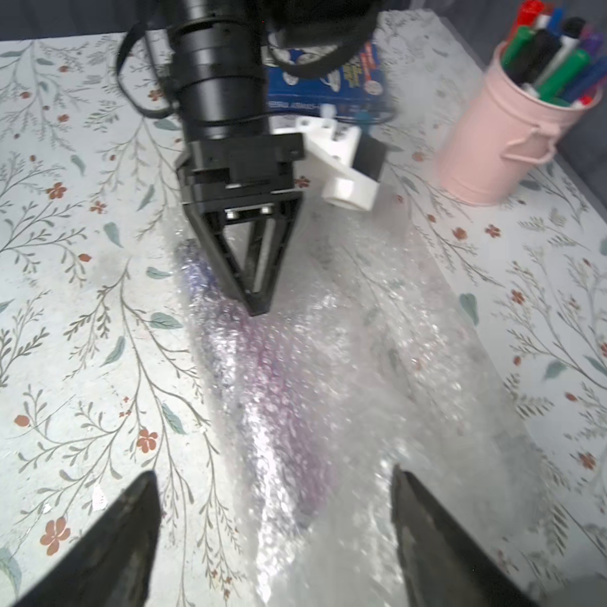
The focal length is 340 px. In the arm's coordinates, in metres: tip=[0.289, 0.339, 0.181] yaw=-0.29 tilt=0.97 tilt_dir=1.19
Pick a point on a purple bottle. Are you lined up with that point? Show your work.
Purple bottle: pixel (283, 388)
Going straight down, the gripper lands at: (250, 496)
Offset right in the picture ≈ 0.023 m
Offset up in the picture ≈ 0.073 m
Picture right, in the arm's axes = (cos(yaw), sin(yaw)) = (cos(-0.29), sin(-0.29)) = (0.958, -0.286)
Picture up, in the arm's axes = (-sin(yaw), cos(yaw)) = (0.286, 0.958)
Move = offset right × picture right + offset up × picture up = 0.023 × (0.958, -0.286) + 0.073 × (0.286, 0.958) = (0.043, 0.063) m
New position = tip + move = (0.289, 0.339) + (0.043, 0.063) = (0.332, 0.402) m
Length of the move = √(0.043² + 0.063²) = 0.076 m
Lined up (within 0.02 m)? 0.076 ≥ 0.02, so no
